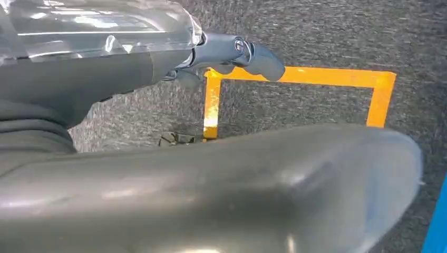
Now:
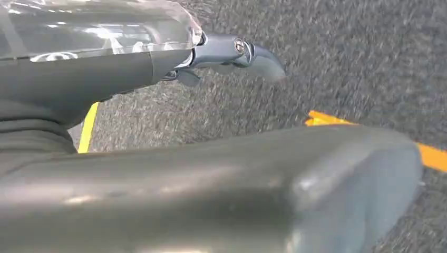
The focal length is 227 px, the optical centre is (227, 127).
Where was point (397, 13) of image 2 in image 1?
out of view
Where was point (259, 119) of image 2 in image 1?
[224, 95]
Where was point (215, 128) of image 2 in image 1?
[186, 115]
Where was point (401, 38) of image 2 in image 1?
out of view
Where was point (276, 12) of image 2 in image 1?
out of view
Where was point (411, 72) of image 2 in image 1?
[342, 15]
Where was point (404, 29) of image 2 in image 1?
out of view
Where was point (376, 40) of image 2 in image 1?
out of view
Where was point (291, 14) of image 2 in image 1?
out of view
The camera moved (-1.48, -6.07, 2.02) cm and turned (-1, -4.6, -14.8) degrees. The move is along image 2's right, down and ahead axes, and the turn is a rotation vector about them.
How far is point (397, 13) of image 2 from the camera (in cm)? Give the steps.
Same point in image 1: out of view, so can't triangulate
Depth by eye ≈ 38.2 cm
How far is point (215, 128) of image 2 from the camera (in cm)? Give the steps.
Same point in image 1: (186, 115)
Lens distortion: small
Without the rotation = (186, 115) rotated by (1, 4.6, 14.8) degrees = (209, 104)
Shift in y = 104 - 128 = -24 px
Pixels from centre = 104 - 127 = -23 px
Depth = (focal length * move down - pixels from centre * move ahead) / shift = (227 * (-6.07) - (-23) * 2.02) / (-24) = (-1377.89 - (-46.46)) / (-24) = -1331.43 / (-24) = 55.5 cm
